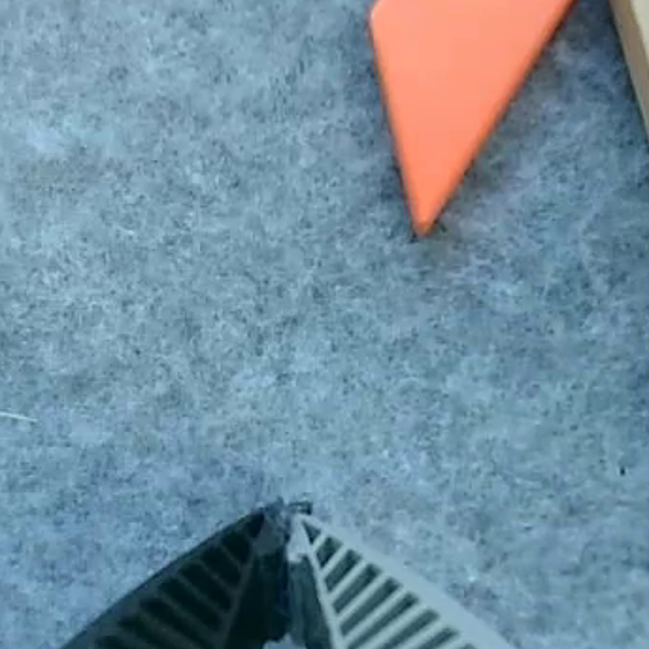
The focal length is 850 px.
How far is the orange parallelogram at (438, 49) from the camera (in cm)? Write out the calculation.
Physical span ~ 2.5 cm
Endpoints: (373, 8), (512, 96)
Span in pixels = sqrt((512 - 373)**2 + (96 - 8)**2) = 165 px
Distance = focal length * physical span / span in pixels = 850 * 2.5 / 165 = 12.9 cm
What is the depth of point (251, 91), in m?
0.140
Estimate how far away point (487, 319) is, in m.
0.132
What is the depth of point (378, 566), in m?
0.107
